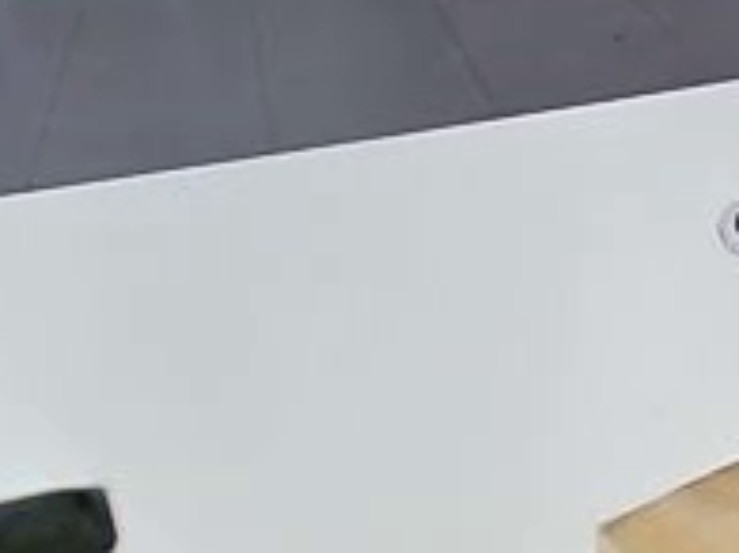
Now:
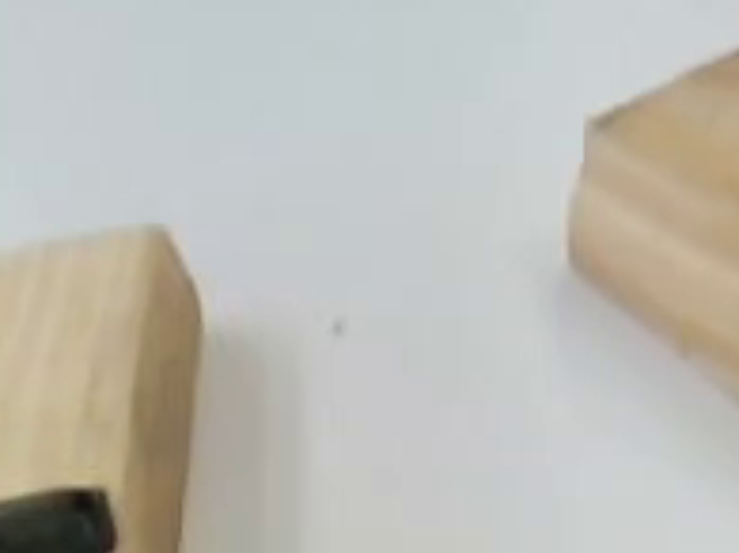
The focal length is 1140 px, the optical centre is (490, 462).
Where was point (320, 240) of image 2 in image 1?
out of view
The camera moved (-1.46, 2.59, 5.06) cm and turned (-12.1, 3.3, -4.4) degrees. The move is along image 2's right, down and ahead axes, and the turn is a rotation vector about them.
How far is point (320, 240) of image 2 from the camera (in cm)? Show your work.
Same point in image 1: out of view, so can't triangulate
Estimated depth ≈ 19.6 cm
